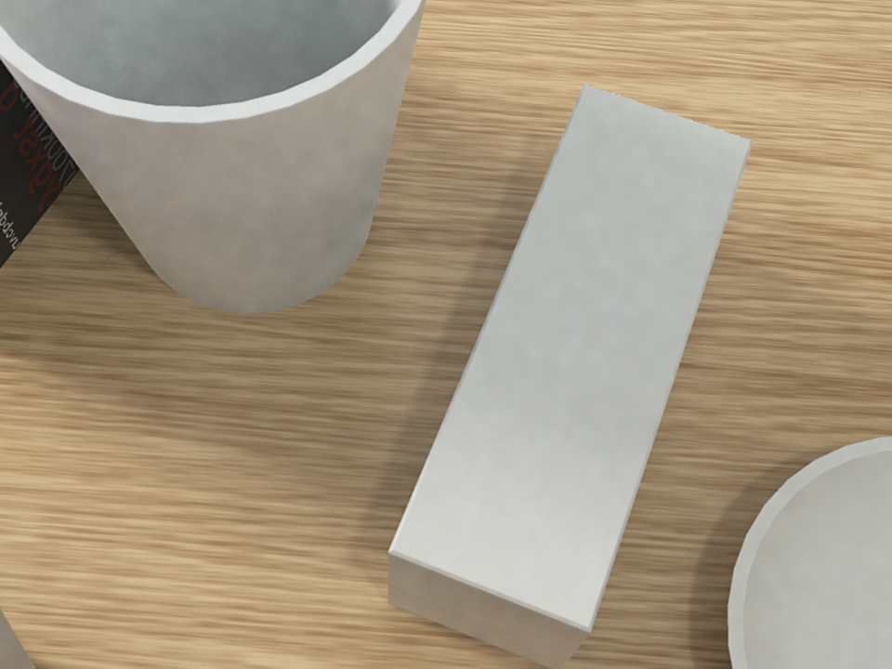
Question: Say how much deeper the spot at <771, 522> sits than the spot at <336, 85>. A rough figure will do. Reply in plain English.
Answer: Roughly 0.05 metres farther from the camera.

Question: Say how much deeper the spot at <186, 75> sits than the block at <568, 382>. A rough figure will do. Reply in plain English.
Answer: Roughly 0.05 metres farther from the camera.

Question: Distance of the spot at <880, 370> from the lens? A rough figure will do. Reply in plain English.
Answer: 0.28 metres.

